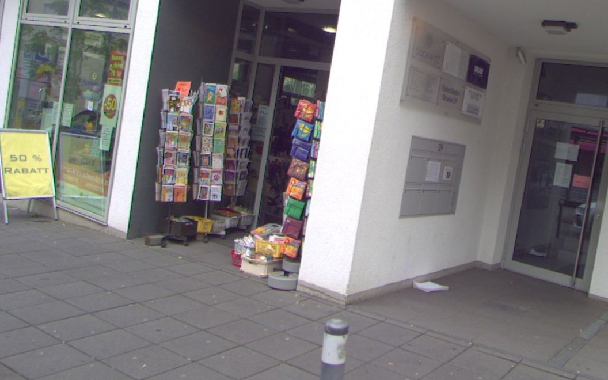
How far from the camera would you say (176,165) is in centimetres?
697

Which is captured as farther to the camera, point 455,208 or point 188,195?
point 188,195

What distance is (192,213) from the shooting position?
7891 millimetres

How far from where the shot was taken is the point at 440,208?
628cm

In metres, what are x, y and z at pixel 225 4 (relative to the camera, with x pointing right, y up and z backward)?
(-1.01, 2.34, -7.62)

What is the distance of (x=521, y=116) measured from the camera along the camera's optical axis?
7.28 meters

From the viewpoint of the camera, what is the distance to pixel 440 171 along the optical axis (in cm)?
611

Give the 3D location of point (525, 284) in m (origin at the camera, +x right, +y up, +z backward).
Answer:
(2.82, -1.16, -6.94)

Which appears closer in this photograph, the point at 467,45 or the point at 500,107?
the point at 467,45

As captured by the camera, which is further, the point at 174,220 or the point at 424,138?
the point at 174,220

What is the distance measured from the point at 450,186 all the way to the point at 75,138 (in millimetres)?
5372

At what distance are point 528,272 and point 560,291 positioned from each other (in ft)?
1.93

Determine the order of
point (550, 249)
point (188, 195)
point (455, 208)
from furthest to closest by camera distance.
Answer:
point (550, 249)
point (188, 195)
point (455, 208)

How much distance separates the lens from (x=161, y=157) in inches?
272

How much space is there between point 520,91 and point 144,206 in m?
5.00

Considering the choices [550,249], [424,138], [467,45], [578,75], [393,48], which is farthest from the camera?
[550,249]

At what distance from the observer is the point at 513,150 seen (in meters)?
7.27

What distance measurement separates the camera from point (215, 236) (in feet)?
25.3

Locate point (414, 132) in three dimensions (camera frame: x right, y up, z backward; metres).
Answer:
(1.11, 0.55, -5.57)

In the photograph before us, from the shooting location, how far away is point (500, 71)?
7025 mm

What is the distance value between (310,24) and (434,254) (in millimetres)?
4179

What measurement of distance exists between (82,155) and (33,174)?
0.75 m

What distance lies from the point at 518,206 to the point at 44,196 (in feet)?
20.8
